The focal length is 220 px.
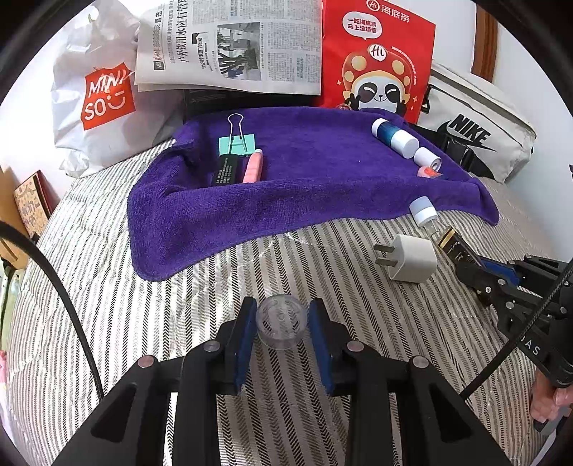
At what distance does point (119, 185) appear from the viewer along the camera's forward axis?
0.217 meters

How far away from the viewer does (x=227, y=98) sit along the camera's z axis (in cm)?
27.3

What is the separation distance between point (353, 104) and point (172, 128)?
30.2 cm

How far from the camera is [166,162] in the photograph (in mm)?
160

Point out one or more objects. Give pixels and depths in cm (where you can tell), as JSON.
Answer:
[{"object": "blue-and-white bottle", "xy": [393, 138], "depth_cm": 25.4}, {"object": "white Miniso bag", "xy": [104, 97]}, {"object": "pink stick", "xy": [253, 167], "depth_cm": 18.9}, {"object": "teal binder clip", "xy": [237, 145], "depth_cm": 22.7}, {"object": "Nike bag", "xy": [476, 133]}, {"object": "small clear round cap", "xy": [282, 324]}]

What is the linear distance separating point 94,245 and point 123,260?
0.054 m

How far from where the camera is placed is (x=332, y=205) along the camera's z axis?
15.9 cm

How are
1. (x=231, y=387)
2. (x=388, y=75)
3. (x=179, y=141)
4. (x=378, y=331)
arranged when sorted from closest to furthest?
(x=231, y=387) < (x=378, y=331) < (x=179, y=141) < (x=388, y=75)

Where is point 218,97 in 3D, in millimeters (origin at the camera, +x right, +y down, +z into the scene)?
(-98, -233, 270)

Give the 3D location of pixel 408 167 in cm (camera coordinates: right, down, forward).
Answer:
(16.6, -10.6, 24.1)

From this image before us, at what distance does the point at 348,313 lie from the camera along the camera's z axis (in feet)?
0.414

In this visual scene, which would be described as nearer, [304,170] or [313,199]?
[313,199]

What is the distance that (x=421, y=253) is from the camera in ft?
0.412

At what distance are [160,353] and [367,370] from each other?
11.0 centimetres

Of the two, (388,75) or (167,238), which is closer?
(167,238)

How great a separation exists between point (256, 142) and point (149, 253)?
0.649 ft

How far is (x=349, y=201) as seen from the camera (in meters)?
0.157

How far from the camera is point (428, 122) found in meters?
0.325
